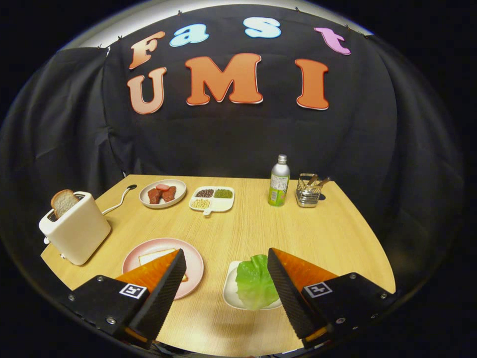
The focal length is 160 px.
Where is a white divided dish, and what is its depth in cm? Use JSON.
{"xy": [220, 204], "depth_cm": 57.7}
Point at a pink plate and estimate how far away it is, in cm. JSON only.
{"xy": [154, 245], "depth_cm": 39.0}
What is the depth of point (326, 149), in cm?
68.1
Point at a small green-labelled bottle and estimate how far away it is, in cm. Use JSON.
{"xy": [279, 178], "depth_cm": 50.7}
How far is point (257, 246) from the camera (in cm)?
40.6
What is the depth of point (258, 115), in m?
0.670
